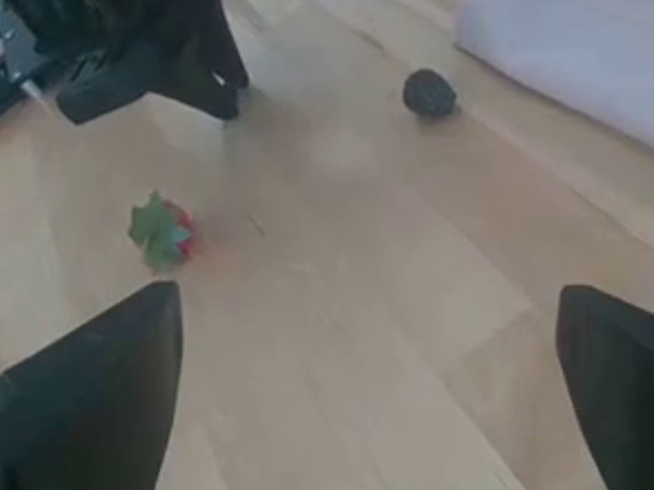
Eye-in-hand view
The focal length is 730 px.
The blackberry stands 1.9 centimeters high.
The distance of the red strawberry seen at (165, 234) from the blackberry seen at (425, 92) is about 15.7 centimeters.
